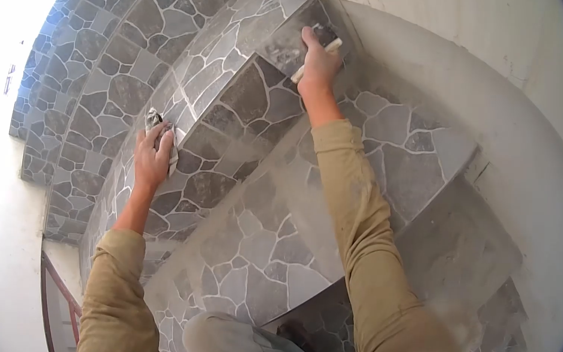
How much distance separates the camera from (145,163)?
15.41 inches

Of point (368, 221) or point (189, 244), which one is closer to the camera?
point (368, 221)

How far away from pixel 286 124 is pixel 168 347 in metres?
0.85

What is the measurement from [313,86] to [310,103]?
0.03m

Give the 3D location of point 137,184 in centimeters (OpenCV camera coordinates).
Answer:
(-27.7, 1.6, 38.5)

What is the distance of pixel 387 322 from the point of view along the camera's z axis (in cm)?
18.7

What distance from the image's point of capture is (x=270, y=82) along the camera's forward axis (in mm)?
436

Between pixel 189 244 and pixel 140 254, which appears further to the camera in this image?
pixel 189 244

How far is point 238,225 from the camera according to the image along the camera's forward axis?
57.5 centimetres

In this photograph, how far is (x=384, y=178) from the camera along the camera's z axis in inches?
16.31

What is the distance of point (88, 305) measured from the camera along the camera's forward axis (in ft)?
0.65

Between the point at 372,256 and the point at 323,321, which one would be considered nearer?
the point at 372,256

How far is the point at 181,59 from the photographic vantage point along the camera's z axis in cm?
55.7

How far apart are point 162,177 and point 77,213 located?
0.73 m

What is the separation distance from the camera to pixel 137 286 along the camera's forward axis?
0.946ft

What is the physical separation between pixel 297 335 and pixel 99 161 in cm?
88.5

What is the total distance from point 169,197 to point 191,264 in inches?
10.22

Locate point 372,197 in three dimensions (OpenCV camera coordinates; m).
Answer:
(0.133, 0.031, 0.319)

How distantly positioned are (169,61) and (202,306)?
0.74 meters

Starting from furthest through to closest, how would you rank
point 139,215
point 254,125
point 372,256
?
point 254,125 → point 139,215 → point 372,256

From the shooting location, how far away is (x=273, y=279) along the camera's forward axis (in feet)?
1.57

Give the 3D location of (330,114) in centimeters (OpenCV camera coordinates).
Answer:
(7.7, -9.4, 34.7)

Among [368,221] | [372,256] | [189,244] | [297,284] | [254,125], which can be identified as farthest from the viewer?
[189,244]
